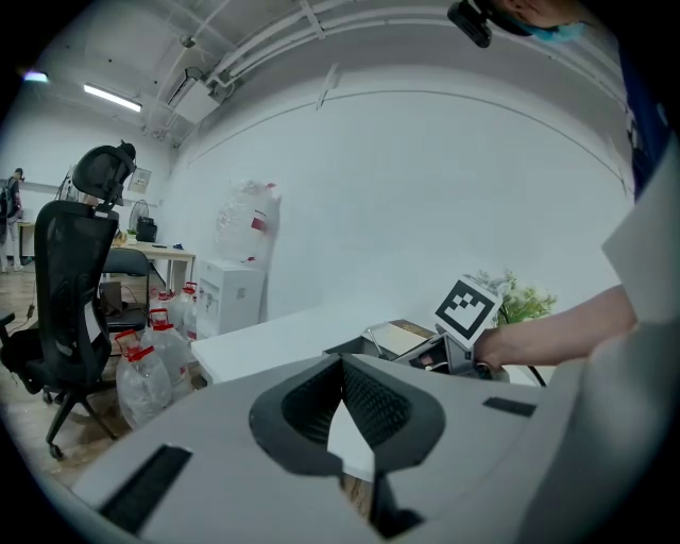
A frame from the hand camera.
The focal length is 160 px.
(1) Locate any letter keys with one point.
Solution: I can't tell, because I don't see any letter keys.
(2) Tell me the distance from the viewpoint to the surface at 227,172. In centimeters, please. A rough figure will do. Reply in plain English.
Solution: Somewhere near 125 cm.
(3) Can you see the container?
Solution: yes
